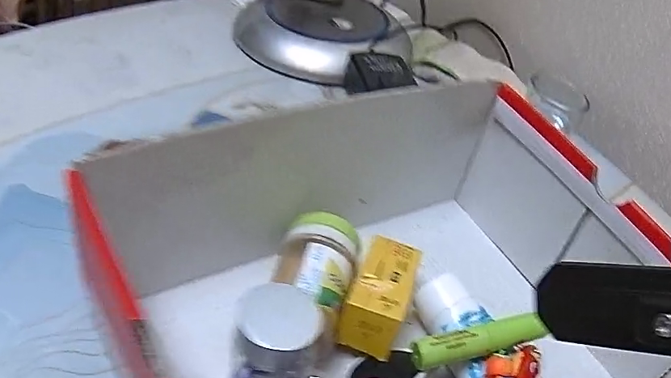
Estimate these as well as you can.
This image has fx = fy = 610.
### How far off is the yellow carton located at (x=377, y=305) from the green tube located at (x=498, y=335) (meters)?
0.069 m

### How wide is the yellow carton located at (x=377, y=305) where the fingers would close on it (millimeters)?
That'd be about 34 mm.

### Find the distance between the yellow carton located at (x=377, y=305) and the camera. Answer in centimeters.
That's 32.1 cm.

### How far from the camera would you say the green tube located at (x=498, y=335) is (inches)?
12.7 in.

